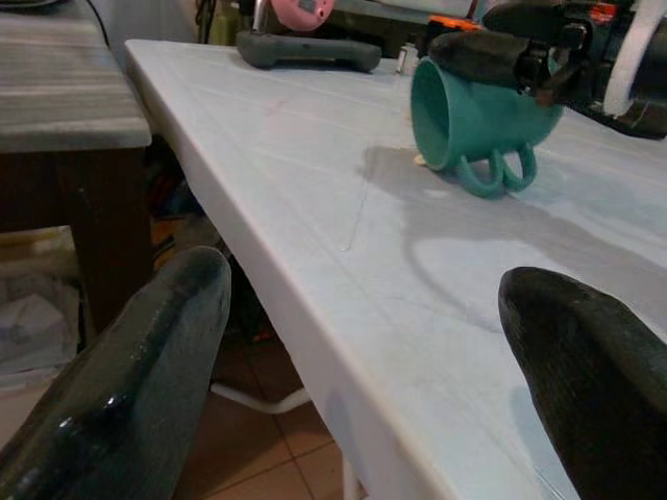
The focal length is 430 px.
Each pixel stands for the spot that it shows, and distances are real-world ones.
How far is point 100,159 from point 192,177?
69 millimetres

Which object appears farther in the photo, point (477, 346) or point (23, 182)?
point (23, 182)

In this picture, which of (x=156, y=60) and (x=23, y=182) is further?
(x=156, y=60)

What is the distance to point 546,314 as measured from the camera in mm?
81

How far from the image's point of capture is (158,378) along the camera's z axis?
2.43 inches

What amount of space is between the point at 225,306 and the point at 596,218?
0.315 meters

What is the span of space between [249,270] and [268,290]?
2.6 cm

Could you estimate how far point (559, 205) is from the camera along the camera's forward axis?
0.325 m

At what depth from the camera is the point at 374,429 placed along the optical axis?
14.9 cm

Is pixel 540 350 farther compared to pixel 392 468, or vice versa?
pixel 392 468

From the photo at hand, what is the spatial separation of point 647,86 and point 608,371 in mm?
197

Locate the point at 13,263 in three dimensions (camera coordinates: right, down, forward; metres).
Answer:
(-0.625, 0.030, 0.797)

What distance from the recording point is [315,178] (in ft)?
0.949

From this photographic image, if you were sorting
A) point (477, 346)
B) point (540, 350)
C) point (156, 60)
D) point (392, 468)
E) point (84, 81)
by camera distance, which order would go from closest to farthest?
1. point (540, 350)
2. point (392, 468)
3. point (477, 346)
4. point (84, 81)
5. point (156, 60)

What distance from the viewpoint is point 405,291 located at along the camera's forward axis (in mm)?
202

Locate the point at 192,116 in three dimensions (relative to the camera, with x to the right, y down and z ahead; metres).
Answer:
(-0.124, -0.111, 0.354)

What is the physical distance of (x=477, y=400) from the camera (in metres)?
0.154

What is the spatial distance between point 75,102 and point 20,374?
543 millimetres

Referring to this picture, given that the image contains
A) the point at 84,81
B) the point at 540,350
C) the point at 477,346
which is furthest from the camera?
the point at 84,81

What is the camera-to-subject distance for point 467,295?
208mm

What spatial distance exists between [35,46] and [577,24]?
502 mm

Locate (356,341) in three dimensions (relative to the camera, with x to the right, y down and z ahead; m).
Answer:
(0.007, 0.038, 0.170)

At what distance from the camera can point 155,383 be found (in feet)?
0.200
